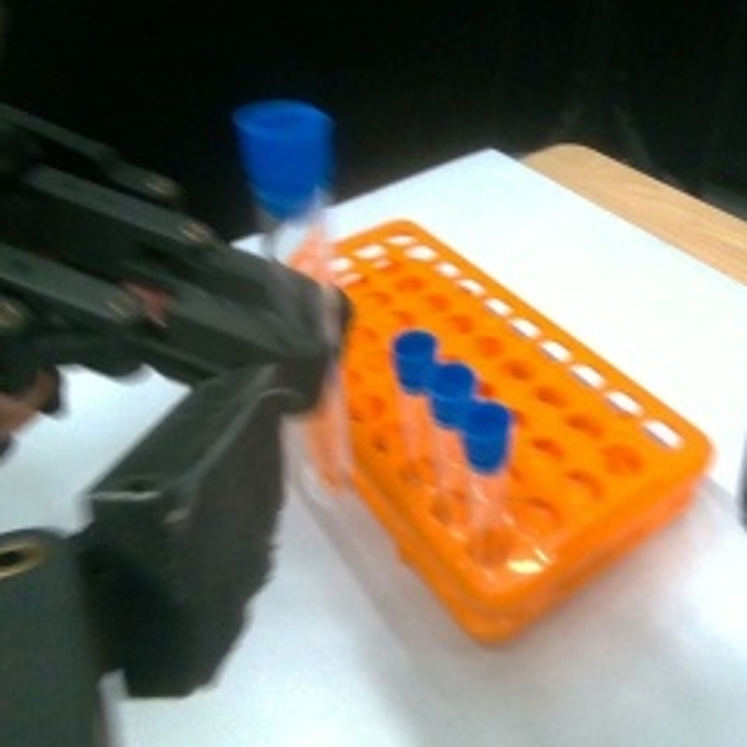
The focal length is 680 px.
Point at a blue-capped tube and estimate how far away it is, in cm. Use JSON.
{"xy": [412, 343], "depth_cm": 23.0}
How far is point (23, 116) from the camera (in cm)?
18.3
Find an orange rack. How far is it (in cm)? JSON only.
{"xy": [611, 455], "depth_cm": 28.2}
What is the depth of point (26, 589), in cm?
6.1
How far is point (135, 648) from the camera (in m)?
0.071
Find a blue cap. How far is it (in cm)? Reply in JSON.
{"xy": [284, 129], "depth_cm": 13.5}
